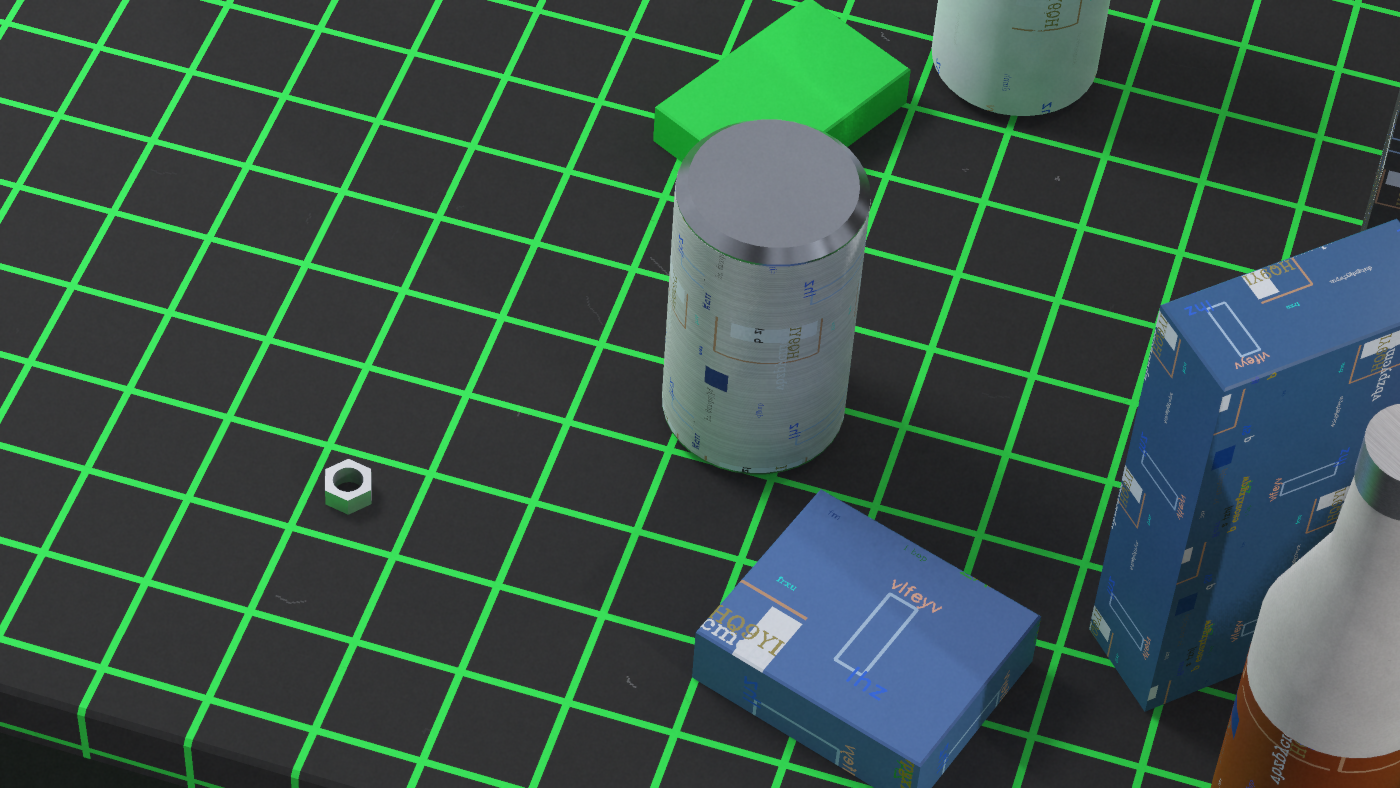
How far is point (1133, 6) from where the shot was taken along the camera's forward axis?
150.0 cm

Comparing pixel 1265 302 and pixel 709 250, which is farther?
pixel 709 250

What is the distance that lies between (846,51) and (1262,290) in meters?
0.314

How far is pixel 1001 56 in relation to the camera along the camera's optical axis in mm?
1428

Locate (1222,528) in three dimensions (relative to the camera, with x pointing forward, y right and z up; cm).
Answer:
(121.5, 16.8, -4.3)

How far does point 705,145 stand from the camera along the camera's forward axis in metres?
1.276

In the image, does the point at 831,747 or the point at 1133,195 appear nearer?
the point at 831,747

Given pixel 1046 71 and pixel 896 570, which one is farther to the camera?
pixel 1046 71

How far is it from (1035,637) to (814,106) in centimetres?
25.1

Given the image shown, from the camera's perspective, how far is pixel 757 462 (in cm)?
133.3

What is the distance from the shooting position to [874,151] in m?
1.444

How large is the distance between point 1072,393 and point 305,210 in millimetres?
294

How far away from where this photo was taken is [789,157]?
1275 mm

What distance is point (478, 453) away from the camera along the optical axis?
4.408 feet

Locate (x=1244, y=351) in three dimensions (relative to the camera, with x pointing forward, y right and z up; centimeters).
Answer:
(116.0, 16.8, 1.3)

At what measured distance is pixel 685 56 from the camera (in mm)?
1471

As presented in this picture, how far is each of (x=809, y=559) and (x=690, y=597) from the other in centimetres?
4.8
